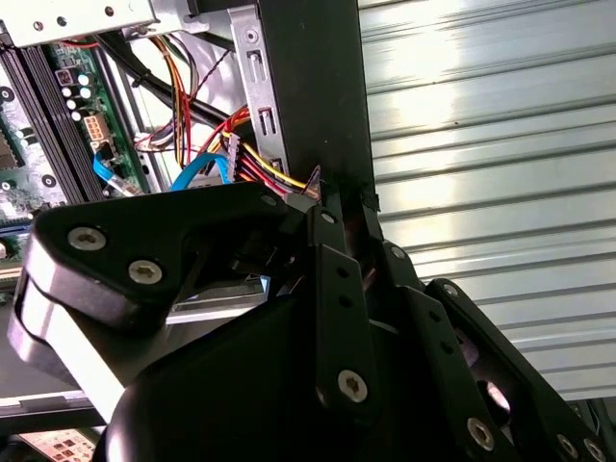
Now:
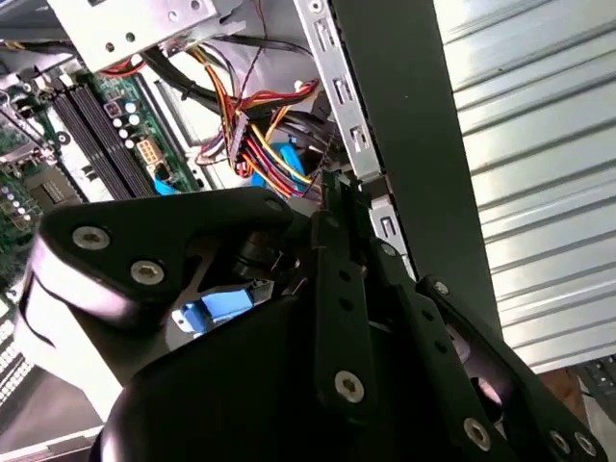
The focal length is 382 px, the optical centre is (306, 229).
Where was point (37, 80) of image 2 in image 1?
out of view
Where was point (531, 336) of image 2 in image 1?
hidden
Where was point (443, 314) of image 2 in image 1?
on the gripper
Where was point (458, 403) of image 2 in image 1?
on the gripper
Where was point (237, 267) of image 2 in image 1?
on the gripper
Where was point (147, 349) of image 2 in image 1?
on the gripper
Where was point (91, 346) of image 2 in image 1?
on the gripper
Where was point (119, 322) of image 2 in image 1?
on the gripper
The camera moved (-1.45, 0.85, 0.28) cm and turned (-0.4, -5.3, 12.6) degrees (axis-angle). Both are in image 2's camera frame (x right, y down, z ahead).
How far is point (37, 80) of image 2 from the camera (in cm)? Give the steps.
Match in image 1: out of view, so can't triangulate
Depth ~ 29.9 cm
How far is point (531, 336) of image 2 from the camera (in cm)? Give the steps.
Match in image 1: hidden, so can't triangulate
Depth ~ 44.5 cm
